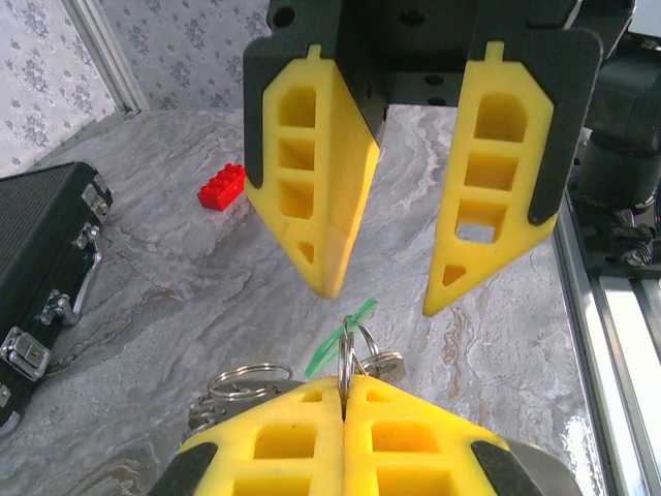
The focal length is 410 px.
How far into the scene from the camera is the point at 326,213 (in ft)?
0.352

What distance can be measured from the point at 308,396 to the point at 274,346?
0.824 ft

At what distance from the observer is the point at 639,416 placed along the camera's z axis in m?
0.249

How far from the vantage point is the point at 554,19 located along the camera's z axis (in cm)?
8.2

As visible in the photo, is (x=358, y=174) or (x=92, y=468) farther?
(x=92, y=468)

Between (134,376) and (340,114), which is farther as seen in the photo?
(134,376)

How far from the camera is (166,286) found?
1.278 ft

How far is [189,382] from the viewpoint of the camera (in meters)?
0.310

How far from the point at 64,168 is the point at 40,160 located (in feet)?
0.877

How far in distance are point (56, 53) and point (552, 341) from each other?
2.713 feet

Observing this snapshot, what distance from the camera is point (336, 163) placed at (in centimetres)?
10.9

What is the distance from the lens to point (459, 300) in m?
0.330

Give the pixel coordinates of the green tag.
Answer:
(322, 354)

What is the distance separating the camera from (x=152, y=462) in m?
0.269

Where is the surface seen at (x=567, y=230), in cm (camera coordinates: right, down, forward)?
(21.2, -1.6, 36.8)

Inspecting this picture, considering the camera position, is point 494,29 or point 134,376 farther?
point 134,376

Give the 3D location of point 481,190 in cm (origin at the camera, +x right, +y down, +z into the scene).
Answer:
(3.4, -1.3, 9.3)

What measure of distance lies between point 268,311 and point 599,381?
0.251 m
